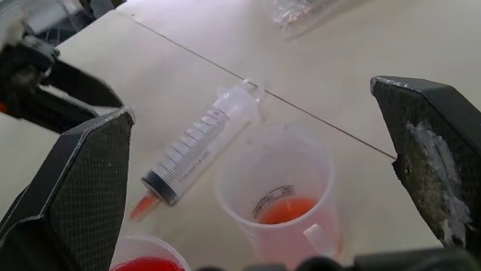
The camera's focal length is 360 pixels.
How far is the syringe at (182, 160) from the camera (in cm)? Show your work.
Physical size ≈ 19.7 cm
Edge pixels: (129, 216), (256, 85)
Size in the image = √((256 - 129)² + (216 - 85)²) = 182 px
Depth = focal length × physical size / size in the image = 360 × 19.7 / 182 = 39.0 cm
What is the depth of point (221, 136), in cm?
37.7
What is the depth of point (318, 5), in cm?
47.6
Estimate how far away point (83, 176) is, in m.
0.071
